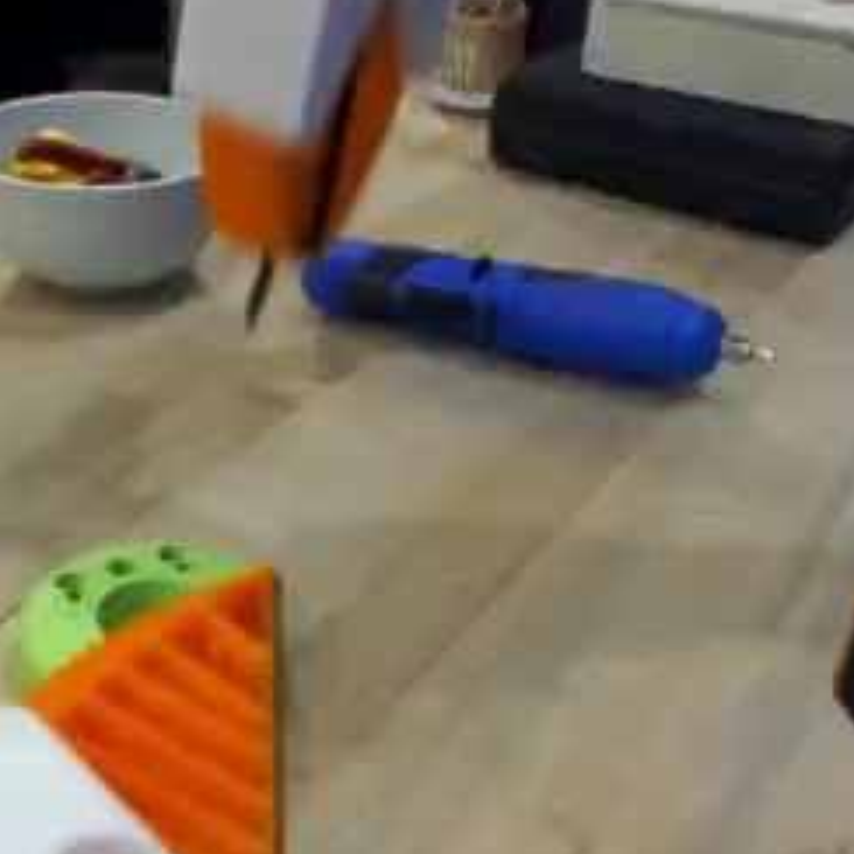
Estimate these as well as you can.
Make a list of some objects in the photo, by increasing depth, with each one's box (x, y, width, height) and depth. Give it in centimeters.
- green plastic ring: [14, 539, 231, 151]; 43.4 cm
- blue electric screwdriver: [301, 242, 465, 143]; 59.7 cm

